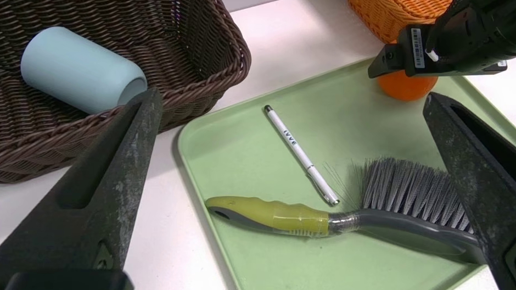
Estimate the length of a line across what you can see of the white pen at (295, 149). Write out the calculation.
Physical size ≈ 13.6 cm
Endpoints: (264, 107), (335, 204)
Size in the image = √((335 - 264)² + (204 - 107)²) = 120 px
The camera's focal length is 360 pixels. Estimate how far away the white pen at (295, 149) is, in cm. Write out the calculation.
Depth = focal length · physical size / size in the image = 360 · 13.6 / 120 = 40.8 cm
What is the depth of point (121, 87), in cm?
34.2
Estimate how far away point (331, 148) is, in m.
0.403
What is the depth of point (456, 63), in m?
0.324
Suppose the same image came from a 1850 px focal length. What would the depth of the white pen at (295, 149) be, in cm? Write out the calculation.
Depth = focal length · physical size / size in the image = 1850 · 13.6 / 120 = 209.7 cm
